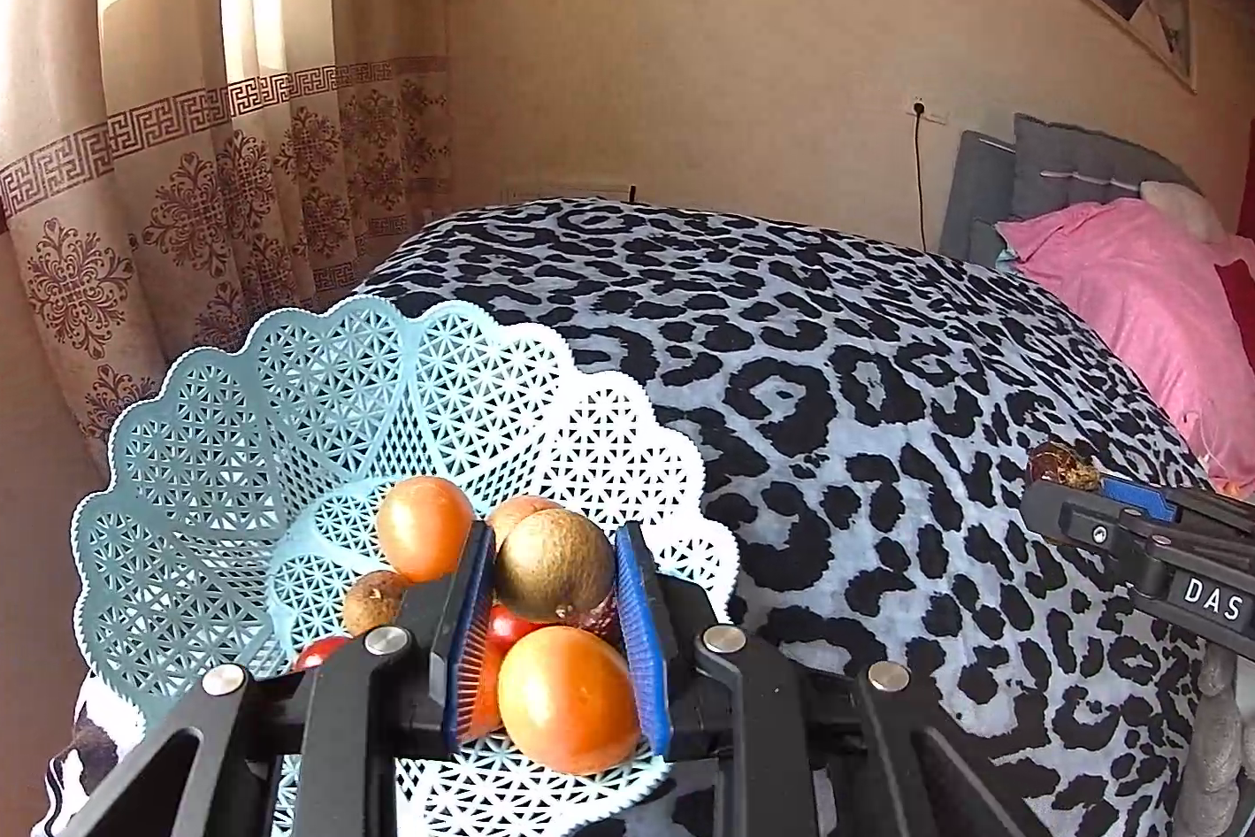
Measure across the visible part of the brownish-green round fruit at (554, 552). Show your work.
Real size: about 2.5 cm
Endpoints: (554, 508), (554, 621)
Size in the image = 621 - 508 = 113 px
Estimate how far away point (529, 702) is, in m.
0.120
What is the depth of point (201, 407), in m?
0.184
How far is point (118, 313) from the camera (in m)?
0.396
